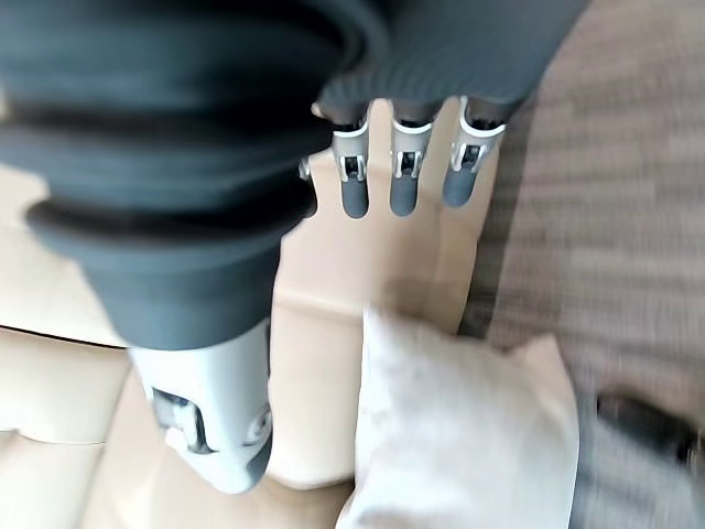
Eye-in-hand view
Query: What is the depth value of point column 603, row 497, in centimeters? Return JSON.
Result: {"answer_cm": 50.8}
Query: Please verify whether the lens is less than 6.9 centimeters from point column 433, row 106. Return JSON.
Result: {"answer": false}
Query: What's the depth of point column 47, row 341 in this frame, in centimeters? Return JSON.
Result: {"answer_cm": 77.3}
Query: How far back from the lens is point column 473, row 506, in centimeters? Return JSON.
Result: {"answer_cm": 36.3}
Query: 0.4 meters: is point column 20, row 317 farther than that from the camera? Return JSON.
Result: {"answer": true}
